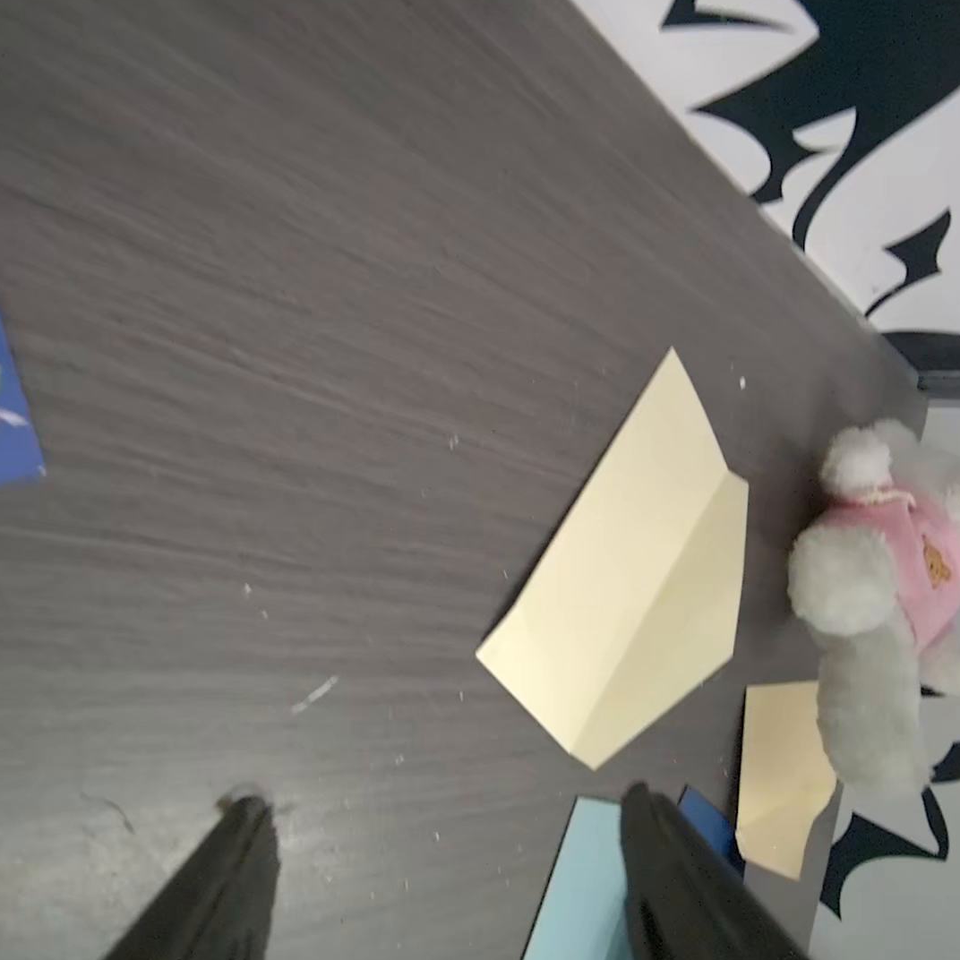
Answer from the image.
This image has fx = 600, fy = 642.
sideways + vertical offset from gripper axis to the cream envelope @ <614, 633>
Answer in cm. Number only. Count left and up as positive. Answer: (-10.8, -15.5)
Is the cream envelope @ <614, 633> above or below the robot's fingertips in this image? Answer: above
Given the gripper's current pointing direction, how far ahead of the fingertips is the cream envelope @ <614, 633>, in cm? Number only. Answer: 23.4
